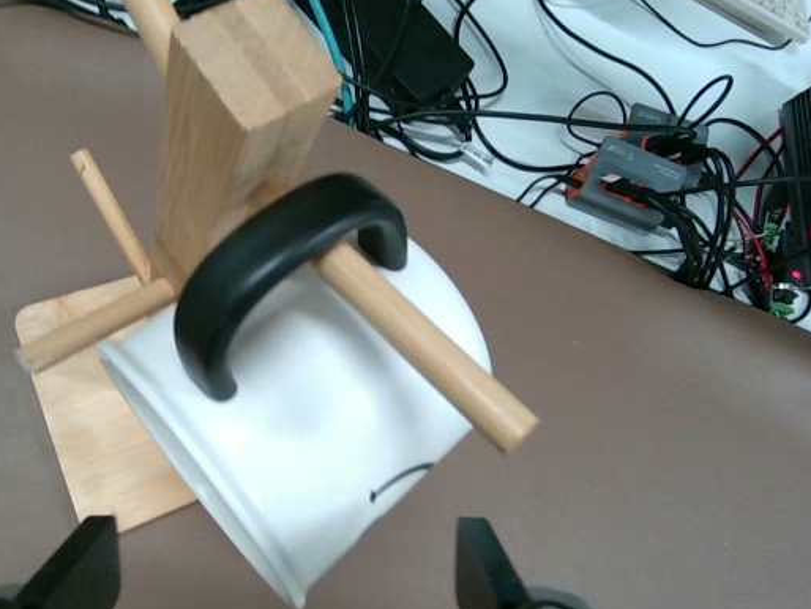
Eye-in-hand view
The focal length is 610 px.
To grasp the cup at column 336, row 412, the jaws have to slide right.
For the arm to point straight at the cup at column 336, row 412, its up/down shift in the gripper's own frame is forty millimetres up.
